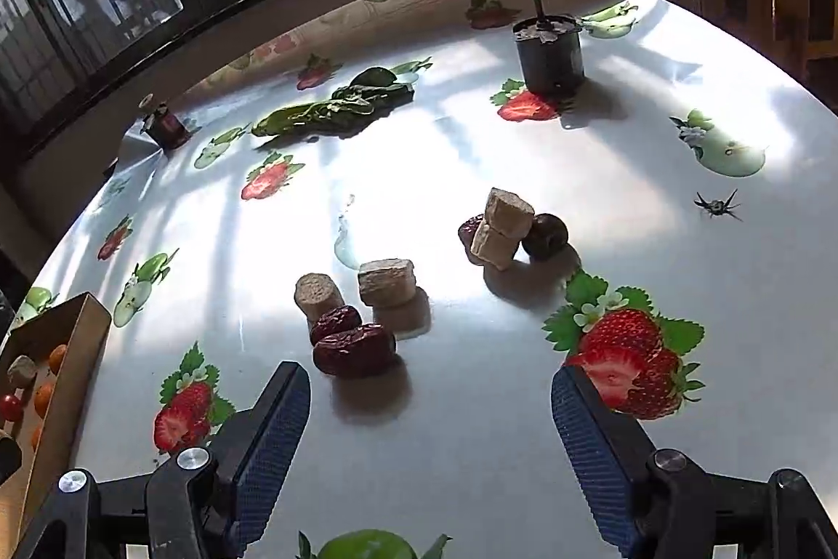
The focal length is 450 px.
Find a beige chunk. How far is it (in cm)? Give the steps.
Position in the image: (506, 211)
Endpoints: (486, 207), (531, 222)
Apparent size = sqrt((531 - 486)^2 + (222 - 207)^2) = 47 px
True size: about 2.5 cm
Distance = focal length * true size / apparent size = 450 * 2.5 / 47 = 23.9 cm
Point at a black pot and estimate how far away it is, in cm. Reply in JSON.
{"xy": [554, 73], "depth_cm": 35.2}
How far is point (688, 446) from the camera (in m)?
0.15
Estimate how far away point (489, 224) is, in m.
0.23
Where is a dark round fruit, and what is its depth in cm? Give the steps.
Position in the image: (546, 237)
Endpoints: (535, 260), (557, 217)
Apparent size = sqrt((557 - 535)^2 + (260 - 217)^2) = 48 px
True size: about 2.7 cm
Distance = focal length * true size / apparent size = 450 * 2.7 / 48 = 25.3 cm
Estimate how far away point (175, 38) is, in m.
1.17
